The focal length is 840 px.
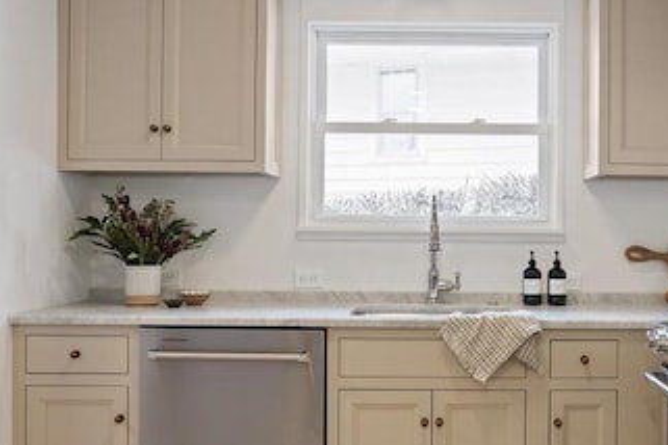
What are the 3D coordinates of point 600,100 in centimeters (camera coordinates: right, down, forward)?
(101, -46, 310)

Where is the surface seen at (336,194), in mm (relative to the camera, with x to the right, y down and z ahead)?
(14, -119, 3612)

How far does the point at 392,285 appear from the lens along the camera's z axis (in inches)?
137

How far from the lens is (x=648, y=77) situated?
10.1 feet

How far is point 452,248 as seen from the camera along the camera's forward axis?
3476 mm

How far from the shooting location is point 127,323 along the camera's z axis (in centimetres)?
294

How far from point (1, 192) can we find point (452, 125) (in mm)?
1745

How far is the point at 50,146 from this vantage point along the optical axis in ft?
10.8

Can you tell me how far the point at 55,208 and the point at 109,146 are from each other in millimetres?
311

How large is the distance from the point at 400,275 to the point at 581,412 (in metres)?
0.99

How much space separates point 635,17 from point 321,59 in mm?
1309

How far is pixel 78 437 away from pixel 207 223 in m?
1.00

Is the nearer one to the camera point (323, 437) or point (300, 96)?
point (323, 437)

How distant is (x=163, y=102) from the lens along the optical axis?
10.8 feet

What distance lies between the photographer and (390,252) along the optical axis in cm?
350

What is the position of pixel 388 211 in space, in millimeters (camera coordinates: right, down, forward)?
(234, -48, 3577)

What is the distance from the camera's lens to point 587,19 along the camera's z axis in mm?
3346

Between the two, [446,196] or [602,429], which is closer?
[602,429]

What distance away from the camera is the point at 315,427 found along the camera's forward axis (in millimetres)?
2881

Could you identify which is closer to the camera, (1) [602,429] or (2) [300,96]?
(1) [602,429]

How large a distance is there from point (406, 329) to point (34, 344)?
126 centimetres
